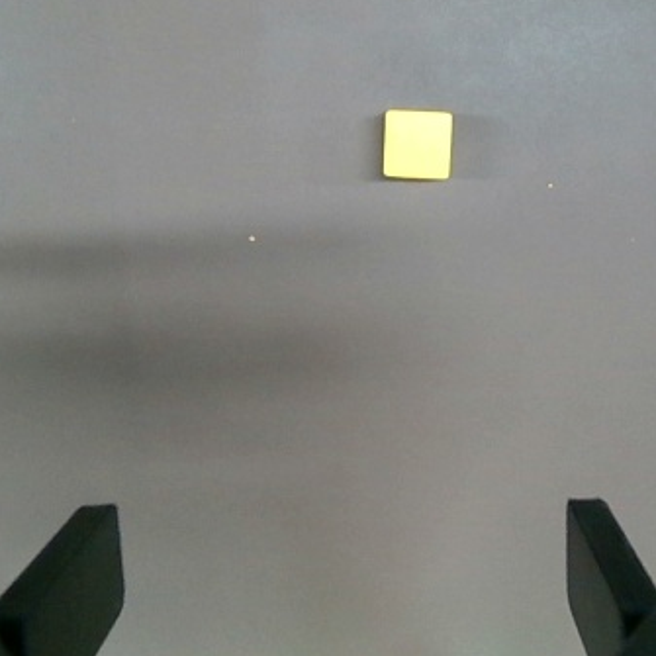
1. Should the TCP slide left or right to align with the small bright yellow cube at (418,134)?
That's right.
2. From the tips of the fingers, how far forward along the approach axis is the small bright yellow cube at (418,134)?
The small bright yellow cube at (418,134) is 41.3 cm ahead.
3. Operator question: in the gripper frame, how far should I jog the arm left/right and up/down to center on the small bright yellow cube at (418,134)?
The sideways and vertical offset from the gripper's axis to the small bright yellow cube at (418,134) is 3.2 cm right and 9.1 cm up.
